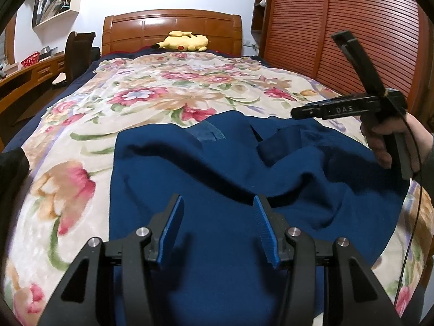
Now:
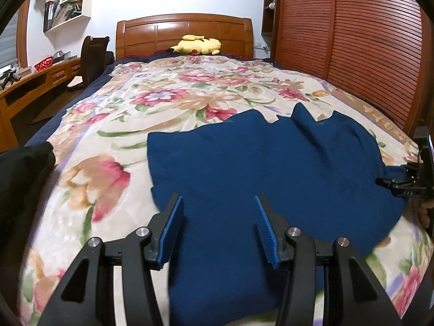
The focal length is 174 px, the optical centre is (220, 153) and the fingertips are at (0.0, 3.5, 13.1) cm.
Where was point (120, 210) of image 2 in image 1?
[84, 224]
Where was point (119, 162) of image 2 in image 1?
[86, 170]
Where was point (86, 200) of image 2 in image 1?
[53, 211]
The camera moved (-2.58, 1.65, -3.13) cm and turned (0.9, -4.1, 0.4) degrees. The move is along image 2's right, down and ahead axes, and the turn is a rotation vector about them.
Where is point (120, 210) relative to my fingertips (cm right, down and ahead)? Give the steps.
Same point in image 1: (84, 224)
Lens distortion: too large to triangulate
Depth by eye ≈ 19.4 cm
Right of the camera ≈ -13.2 cm
Down from the camera ≈ 7.6 cm
From the fingertips = (right, down, depth) - fingertips = (-13.2, 7.6, 19.4) - (0.0, 3.5, 13.1) = (-13.2, 4.1, 6.3) cm
Between the fingers? no
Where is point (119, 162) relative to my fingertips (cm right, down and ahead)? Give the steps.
Same point in image 1: (86, 170)
Lens distortion: too large to triangulate
Depth by eye ≈ 26.9 cm
Right of the camera ≈ -17.7 cm
Down from the camera ≈ 1.6 cm
From the fingertips = (right, down, depth) - fingertips = (-17.7, 1.6, 26.9) - (0.0, 3.5, 13.1) = (-17.7, -1.9, 13.8) cm
Between the fingers? no
